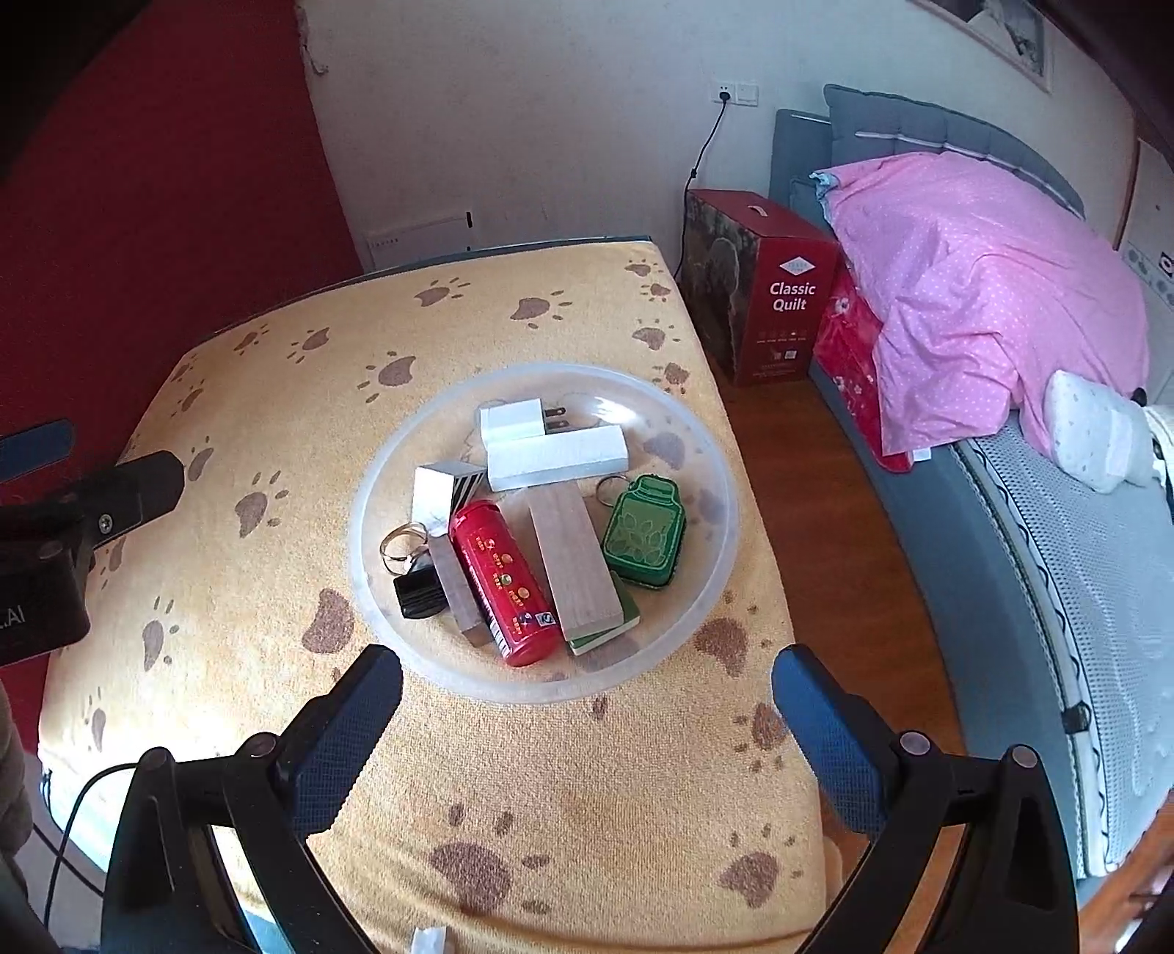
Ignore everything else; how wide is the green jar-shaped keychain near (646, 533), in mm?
~42 mm
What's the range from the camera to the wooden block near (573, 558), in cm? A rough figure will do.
~23 cm
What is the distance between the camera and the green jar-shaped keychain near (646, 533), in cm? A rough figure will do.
~25 cm
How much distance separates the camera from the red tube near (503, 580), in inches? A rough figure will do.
~9 in
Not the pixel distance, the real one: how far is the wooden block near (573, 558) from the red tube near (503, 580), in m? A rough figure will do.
~0.04 m
